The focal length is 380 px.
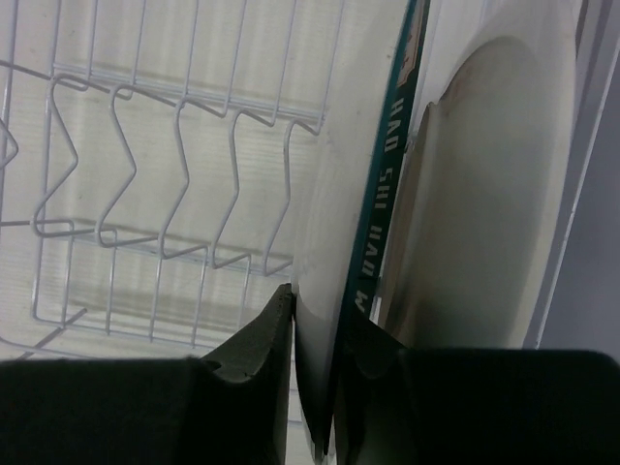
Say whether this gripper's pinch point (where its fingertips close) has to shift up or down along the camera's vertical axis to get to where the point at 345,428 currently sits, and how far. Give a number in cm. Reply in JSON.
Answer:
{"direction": "down", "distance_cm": 2.1}

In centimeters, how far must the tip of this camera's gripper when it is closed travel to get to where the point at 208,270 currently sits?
14.6

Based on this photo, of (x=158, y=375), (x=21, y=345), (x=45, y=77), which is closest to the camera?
(x=158, y=375)

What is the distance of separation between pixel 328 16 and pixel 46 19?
0.185 meters

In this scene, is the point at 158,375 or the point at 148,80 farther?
the point at 148,80

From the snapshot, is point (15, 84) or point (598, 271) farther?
point (598, 271)

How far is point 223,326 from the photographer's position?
0.919ft

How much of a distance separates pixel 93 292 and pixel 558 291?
347 millimetres

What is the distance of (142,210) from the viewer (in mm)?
266

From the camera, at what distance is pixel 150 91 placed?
25.6 centimetres

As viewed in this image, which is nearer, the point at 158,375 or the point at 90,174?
the point at 158,375

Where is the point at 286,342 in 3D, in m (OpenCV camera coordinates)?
(-0.008, 0.031, 0.109)

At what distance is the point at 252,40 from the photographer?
10.01 inches

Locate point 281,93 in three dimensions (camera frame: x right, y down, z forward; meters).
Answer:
(-0.023, -0.097, 0.260)

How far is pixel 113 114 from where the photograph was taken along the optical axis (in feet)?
0.839

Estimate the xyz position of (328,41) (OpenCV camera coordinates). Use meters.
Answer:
(0.010, -0.132, 0.257)

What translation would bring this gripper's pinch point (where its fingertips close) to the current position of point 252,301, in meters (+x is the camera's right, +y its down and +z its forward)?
(-0.044, 0.025, 0.130)

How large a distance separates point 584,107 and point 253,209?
0.252 m

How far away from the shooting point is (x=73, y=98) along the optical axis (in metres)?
0.254

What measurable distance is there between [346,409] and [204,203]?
211 mm

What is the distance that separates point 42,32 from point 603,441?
332 mm

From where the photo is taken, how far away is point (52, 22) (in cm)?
24.7

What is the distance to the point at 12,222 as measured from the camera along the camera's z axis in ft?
0.862

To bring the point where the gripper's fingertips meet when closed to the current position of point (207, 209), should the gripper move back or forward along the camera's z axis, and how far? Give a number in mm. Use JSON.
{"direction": "forward", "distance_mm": 120}

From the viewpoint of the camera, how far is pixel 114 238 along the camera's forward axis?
26.8 centimetres

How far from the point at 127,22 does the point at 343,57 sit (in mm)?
145

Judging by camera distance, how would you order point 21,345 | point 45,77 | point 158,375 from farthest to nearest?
1. point 21,345
2. point 45,77
3. point 158,375
